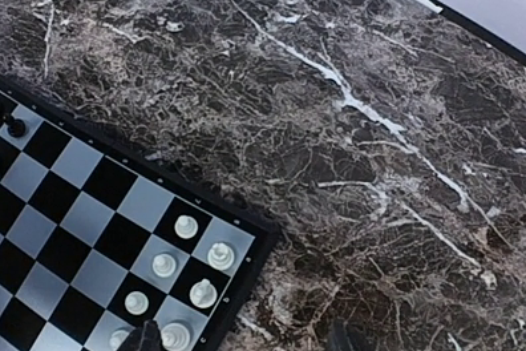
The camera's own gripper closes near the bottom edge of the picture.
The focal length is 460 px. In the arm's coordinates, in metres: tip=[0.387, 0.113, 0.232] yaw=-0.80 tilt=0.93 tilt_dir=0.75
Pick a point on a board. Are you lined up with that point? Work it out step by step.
Board: pixel (73, 217)
Going straight down, the gripper lands at: (234, 343)
Offset right in the image ≈ -0.118 m
Offset up in the image ≈ 0.084 m
Image right, in the arm's axes = (cos(yaw), sin(yaw)) = (cos(-0.80), sin(-0.80)) = (0.697, -0.717)
Image up, in the arm's axes = (-sin(yaw), cos(yaw)) = (0.717, 0.697)
Move = offset right × image right + offset up × image up = -0.118 × (0.697, -0.717) + 0.084 × (0.717, 0.697) = (-0.022, 0.143) m
Target = tip + move = (0.387, 0.113) + (-0.022, 0.143) = (0.365, 0.256) m
Distance to move = √((-0.022)² + 0.143²) = 0.145 m
Lined up (within 0.02 m)? 0.145 ≥ 0.02, so no
